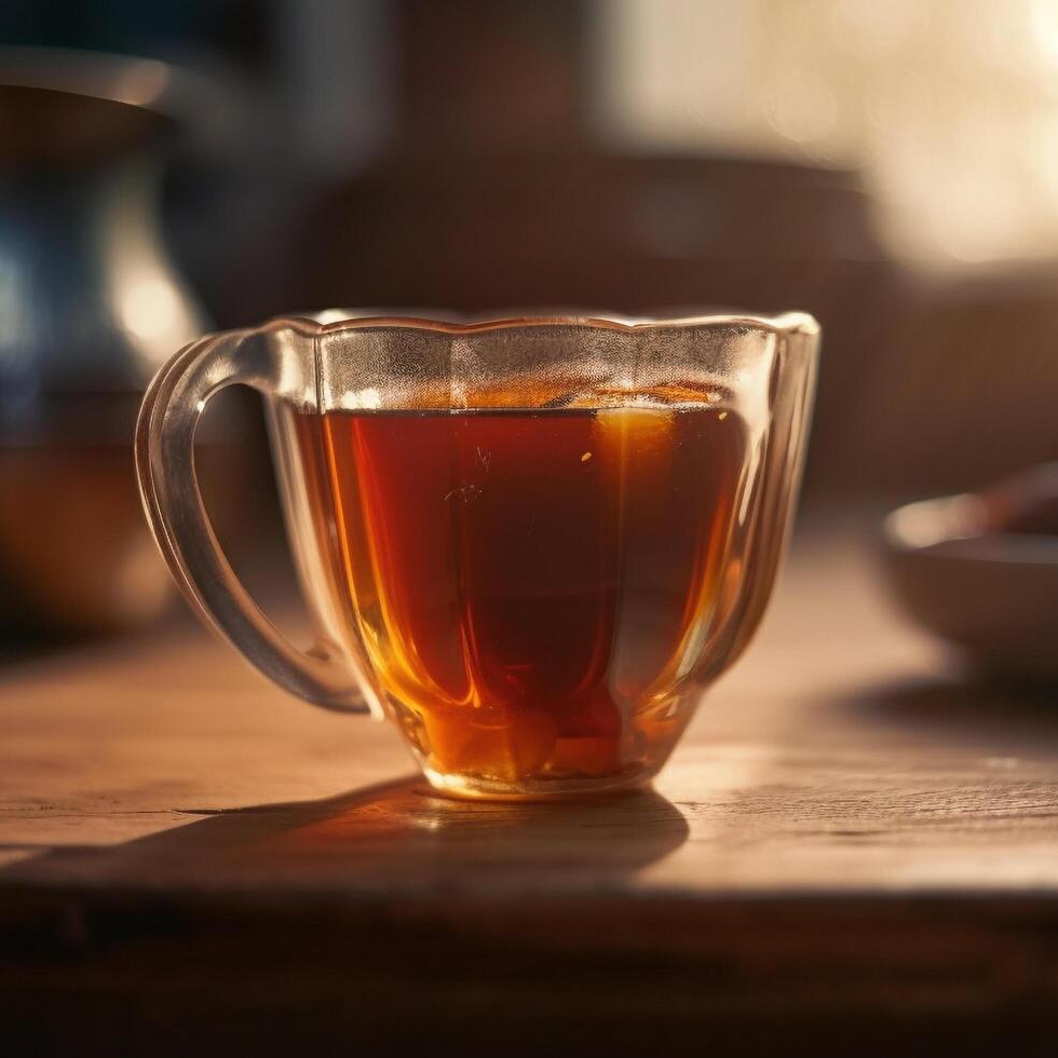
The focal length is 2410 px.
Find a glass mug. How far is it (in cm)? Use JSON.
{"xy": [503, 525], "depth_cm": 35.2}
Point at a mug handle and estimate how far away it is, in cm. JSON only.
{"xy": [195, 529], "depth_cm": 36.7}
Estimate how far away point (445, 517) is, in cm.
35.5
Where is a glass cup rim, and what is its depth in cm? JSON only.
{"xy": [542, 320], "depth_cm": 34.9}
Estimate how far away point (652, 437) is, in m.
0.354
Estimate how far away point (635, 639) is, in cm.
36.1
